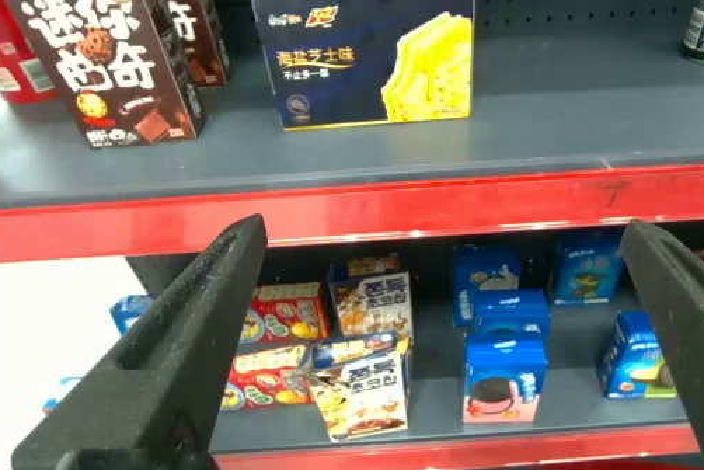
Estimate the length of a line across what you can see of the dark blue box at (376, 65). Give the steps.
Physical size ≈ 15.5 cm
Edge pixels: (267, 65), (473, 65)
Size in the image = 473 − 267 = 206 px
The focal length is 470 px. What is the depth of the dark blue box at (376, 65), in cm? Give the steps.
Distance = focal length × physical size ÷ size in the image = 470 × 15.5 ÷ 206 = 35.4 cm
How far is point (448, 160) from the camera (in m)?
0.34
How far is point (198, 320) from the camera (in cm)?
9.0
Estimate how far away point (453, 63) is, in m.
0.35
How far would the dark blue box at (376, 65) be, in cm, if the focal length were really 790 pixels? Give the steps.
Distance = focal length × physical size ÷ size in the image = 790 × 15.5 ÷ 206 = 59.4 cm
